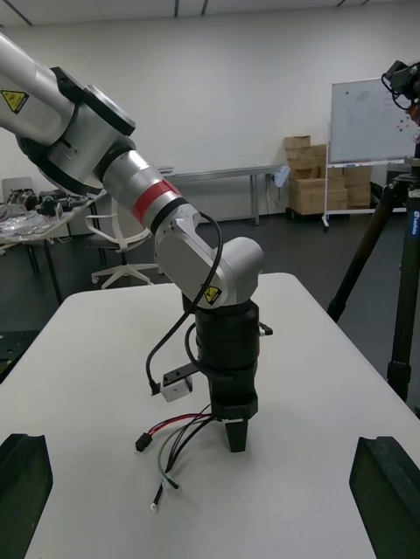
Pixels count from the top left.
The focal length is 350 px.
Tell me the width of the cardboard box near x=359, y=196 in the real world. 330 mm.
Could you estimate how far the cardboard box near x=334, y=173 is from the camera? 4782 mm.
